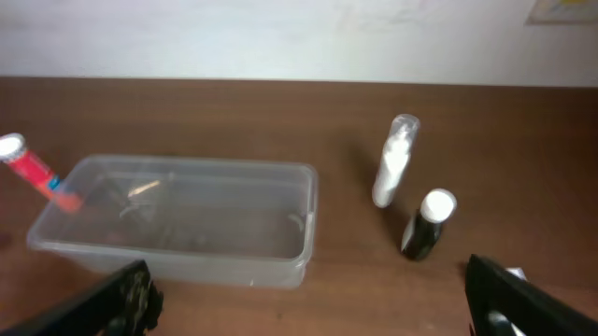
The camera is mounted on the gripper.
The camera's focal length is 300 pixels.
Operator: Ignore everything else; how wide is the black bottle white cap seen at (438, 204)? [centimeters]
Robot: 3.1 centimetres
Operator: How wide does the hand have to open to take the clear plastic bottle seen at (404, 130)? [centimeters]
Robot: 3.3 centimetres
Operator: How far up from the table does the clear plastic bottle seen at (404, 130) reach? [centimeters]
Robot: 13.9 centimetres
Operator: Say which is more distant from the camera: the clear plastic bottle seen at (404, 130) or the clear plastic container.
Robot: the clear plastic container
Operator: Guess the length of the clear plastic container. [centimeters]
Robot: 32.3 centimetres
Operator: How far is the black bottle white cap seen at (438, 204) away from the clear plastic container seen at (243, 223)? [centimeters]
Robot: 26.5 centimetres
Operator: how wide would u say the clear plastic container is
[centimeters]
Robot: 15.4 centimetres
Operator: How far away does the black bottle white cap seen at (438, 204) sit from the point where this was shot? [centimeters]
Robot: 32.4 centimetres
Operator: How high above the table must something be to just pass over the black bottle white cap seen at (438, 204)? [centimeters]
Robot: 11.4 centimetres
